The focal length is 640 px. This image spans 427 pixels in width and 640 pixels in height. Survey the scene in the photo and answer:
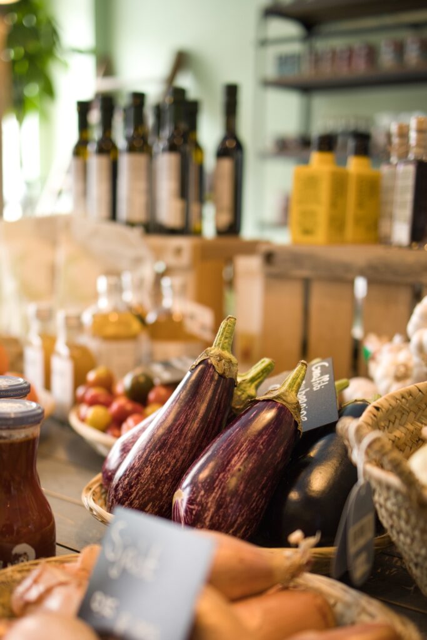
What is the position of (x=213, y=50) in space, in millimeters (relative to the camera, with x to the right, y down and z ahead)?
(0, -1862, 4449)

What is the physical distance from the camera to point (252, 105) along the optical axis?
4.31 metres

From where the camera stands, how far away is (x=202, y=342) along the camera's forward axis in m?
1.34

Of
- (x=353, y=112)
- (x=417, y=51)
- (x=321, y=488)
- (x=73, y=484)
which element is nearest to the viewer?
(x=321, y=488)

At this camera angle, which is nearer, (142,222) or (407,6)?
(142,222)

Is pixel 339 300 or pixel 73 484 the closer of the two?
pixel 73 484

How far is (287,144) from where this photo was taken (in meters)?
3.94

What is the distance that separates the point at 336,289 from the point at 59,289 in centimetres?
71

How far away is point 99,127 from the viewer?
71.6 inches

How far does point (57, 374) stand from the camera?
1.23 m

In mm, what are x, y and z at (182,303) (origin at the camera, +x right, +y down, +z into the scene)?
(-67, -35, 1373)

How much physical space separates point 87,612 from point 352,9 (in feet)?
11.8

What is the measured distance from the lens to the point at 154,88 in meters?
4.74

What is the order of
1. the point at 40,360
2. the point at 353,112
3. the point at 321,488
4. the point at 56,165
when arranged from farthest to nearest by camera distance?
the point at 56,165 → the point at 353,112 → the point at 40,360 → the point at 321,488

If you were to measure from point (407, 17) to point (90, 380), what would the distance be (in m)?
3.21

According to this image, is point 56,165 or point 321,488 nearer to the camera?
point 321,488

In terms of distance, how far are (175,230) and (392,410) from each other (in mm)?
1261

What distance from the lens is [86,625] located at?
1.26ft

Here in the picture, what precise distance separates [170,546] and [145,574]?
0.02 metres

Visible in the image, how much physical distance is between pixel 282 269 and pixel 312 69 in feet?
8.53

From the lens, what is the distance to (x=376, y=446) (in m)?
0.48

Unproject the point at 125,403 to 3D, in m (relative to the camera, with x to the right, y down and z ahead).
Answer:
(-0.14, 0.13, 1.04)

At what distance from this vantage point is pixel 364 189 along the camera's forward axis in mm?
1353
